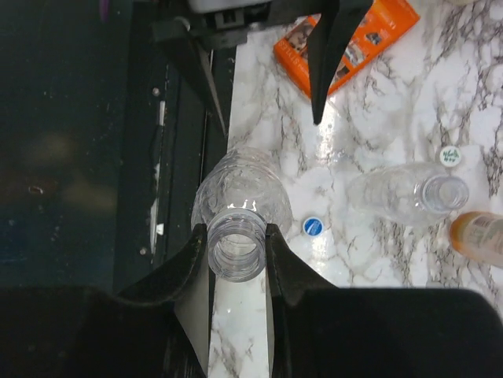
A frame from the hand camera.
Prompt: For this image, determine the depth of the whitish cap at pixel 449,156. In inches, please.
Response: approx. 16.5 inches

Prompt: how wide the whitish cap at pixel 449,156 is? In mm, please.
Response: approx. 28 millimetres

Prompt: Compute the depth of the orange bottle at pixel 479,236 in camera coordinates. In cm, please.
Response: approx. 36.2 centimetres

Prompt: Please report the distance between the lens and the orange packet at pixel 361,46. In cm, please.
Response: approx. 41.5 centimetres

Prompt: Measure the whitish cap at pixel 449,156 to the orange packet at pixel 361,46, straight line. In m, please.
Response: approx. 0.192 metres

